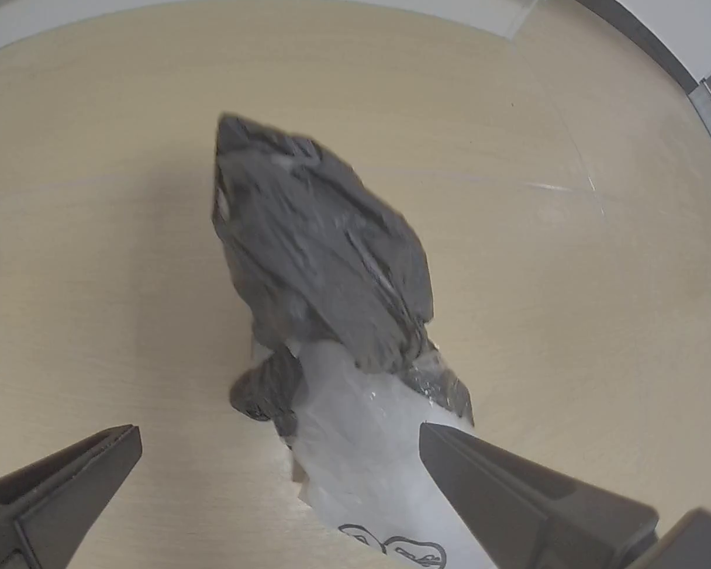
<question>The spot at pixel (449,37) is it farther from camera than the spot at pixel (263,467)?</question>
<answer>Yes.</answer>
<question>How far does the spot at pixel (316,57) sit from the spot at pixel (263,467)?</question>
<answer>324 mm.</answer>
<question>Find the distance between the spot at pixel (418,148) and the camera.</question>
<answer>237 mm.</answer>
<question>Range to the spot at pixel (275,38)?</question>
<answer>235 mm.</answer>
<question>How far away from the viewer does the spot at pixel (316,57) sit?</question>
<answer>239 mm.</answer>
